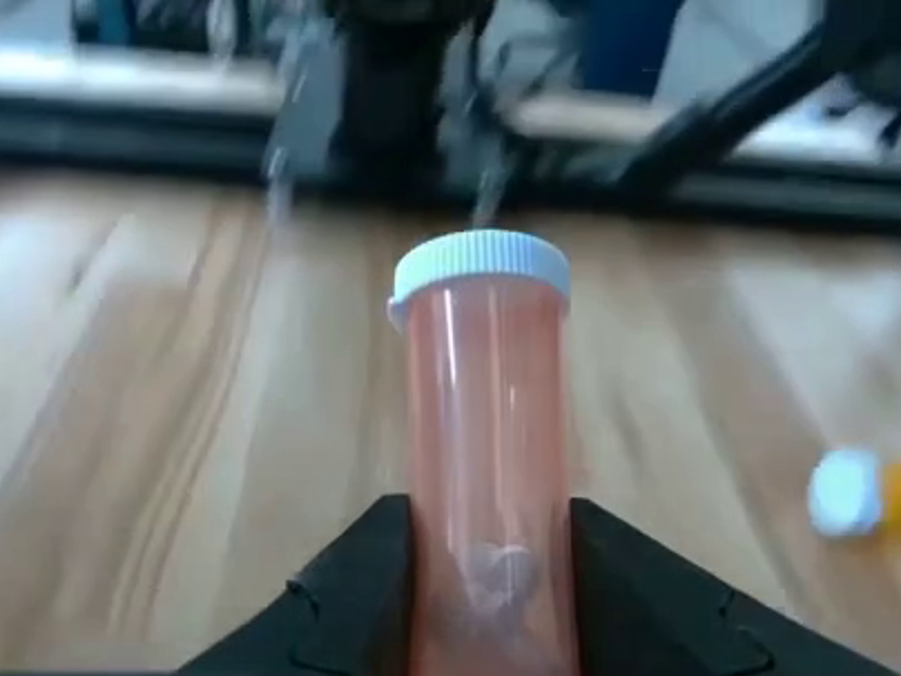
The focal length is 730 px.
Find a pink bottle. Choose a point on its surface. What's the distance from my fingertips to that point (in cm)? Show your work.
Where the fingertips would meet: pixel (499, 534), depth ~ 11.0 cm
Pink bottle: pixel (482, 483), depth ~ 9.6 cm
Forward = object depth - fingertip depth = 9.6 - 11.0 = -1.4 cm
Right of the fingertips ~ -0.4 cm
Down from the fingertips ~ -0.9 cm
Straight-line distance = sqrt(forward**2 + right**2 + down**2) = sqrt((-1.4)**2 + (-0.4)**2 + (-0.9)**2) = 1.7 cm
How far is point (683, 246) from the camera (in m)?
0.39
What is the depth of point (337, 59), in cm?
36.7
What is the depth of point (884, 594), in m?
0.23
